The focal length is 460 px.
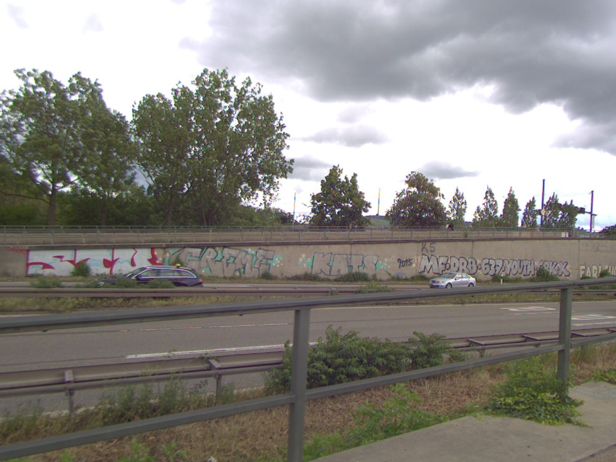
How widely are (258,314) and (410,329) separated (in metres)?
5.69

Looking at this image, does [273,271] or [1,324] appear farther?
[273,271]

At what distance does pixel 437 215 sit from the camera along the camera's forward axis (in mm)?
58327

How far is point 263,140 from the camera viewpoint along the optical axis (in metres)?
50.9

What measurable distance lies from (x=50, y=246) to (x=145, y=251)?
224 inches

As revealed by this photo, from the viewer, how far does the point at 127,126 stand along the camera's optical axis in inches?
1586

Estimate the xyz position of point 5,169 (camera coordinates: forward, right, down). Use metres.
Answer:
(33.41, -21.39, -4.16)

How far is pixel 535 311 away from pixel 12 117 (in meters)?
42.5

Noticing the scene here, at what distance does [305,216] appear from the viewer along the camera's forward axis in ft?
197

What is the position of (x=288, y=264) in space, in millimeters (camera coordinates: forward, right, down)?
(37505, -1601, 2632)

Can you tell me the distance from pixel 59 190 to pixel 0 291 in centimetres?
3371

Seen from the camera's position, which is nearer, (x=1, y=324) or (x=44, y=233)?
(x=1, y=324)

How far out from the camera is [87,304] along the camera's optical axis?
669 inches

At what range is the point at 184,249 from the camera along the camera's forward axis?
1313 inches

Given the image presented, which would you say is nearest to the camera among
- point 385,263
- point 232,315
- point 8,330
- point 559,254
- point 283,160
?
point 8,330

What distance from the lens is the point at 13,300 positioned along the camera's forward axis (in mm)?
15704

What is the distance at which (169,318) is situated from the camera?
15.5m

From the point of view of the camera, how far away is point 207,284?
66.0ft

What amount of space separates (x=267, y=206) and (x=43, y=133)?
20.8m

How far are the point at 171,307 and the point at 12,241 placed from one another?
22367mm

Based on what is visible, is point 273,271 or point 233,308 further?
point 273,271

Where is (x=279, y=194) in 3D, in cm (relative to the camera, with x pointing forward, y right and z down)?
(5246, -316, -403)

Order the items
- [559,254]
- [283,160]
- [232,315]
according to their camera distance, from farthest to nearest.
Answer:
[559,254]
[283,160]
[232,315]
